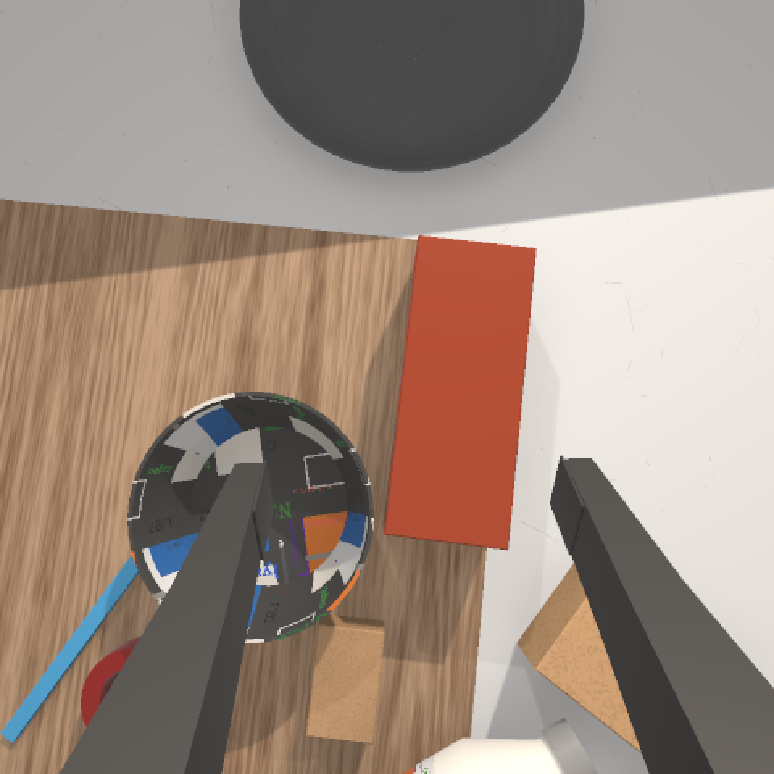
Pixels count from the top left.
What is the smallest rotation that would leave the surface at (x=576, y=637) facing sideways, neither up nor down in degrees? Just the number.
90
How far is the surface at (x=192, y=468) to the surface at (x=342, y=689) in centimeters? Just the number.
13.7
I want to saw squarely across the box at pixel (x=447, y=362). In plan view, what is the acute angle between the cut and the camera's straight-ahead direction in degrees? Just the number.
83
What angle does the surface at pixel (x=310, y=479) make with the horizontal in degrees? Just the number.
0
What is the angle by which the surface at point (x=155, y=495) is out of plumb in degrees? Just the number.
16
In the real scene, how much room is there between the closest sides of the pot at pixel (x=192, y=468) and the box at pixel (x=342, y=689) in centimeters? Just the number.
1.5
